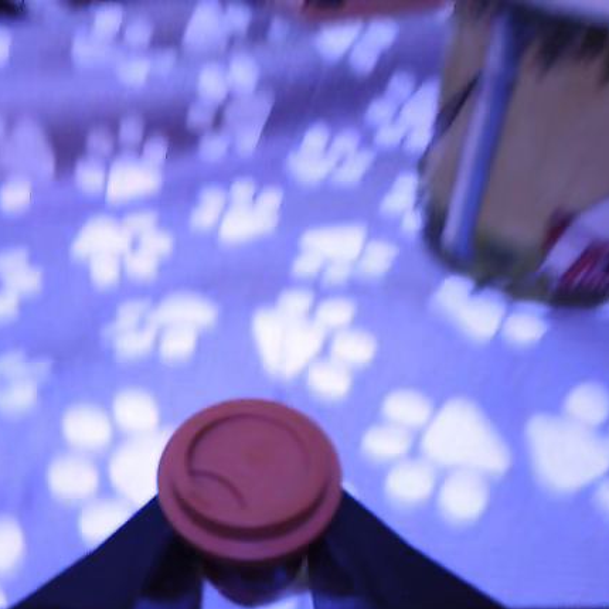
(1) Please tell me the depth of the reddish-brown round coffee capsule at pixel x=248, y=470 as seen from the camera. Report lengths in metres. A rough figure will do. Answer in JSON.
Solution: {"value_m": 0.10}
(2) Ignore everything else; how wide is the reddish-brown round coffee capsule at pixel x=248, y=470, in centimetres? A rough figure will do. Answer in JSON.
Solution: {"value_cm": 3}
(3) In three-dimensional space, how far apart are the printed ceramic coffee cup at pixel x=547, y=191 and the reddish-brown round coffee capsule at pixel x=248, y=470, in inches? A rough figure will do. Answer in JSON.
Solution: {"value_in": 4}
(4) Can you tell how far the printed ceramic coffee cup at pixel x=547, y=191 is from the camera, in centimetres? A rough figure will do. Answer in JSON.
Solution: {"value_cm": 16}
